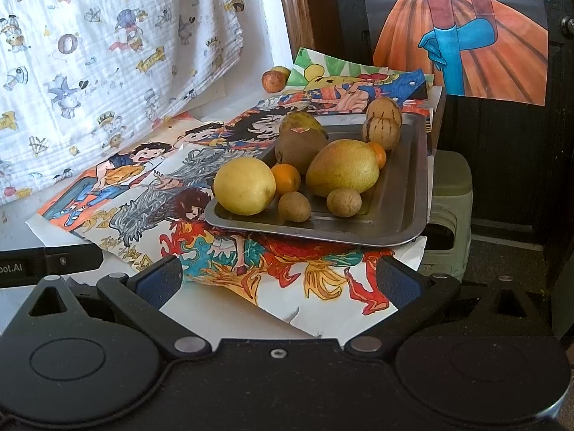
closer one (the pale green stool, the small brown round fruit @ (343, 201)): The small brown round fruit.
the small brown round fruit @ (343, 201) width across: 0.029 metres.
est. distance the pale green stool @ (452, 174) to the patterned cloth @ (93, 21): 0.916 metres.
